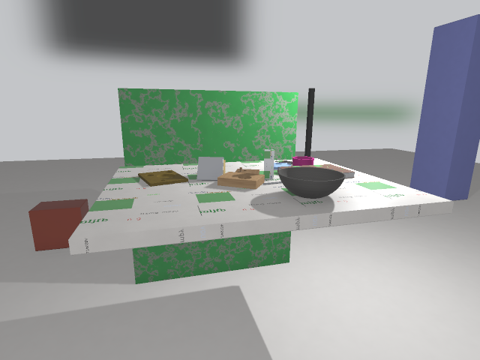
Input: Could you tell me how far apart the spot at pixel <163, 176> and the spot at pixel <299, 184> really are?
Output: 428mm
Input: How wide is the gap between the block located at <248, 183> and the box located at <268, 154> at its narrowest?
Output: 35mm
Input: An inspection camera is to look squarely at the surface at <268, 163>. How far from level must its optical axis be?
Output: 0 degrees
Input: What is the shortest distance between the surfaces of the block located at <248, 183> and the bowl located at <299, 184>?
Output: 62mm
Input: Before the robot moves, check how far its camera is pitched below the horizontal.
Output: 14 degrees
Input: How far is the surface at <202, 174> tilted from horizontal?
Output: 56 degrees
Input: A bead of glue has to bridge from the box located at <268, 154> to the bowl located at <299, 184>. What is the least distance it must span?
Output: 88mm
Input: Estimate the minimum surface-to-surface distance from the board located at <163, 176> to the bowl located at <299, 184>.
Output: 260mm
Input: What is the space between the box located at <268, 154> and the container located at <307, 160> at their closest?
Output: 190mm
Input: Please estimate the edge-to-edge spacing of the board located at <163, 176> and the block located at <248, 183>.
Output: 93mm
